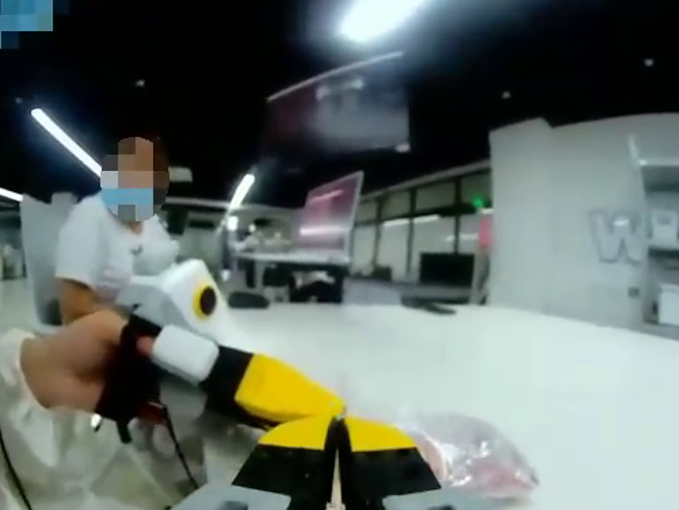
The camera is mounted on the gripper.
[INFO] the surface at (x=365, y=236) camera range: 17.5 feet.
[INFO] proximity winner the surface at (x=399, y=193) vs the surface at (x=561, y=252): The surface at (x=561, y=252).
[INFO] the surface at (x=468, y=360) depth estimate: 1.2 feet.
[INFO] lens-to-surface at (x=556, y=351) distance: 1.3 feet.
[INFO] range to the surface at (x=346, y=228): 2.6 feet.
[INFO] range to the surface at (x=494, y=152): 9.2 feet.
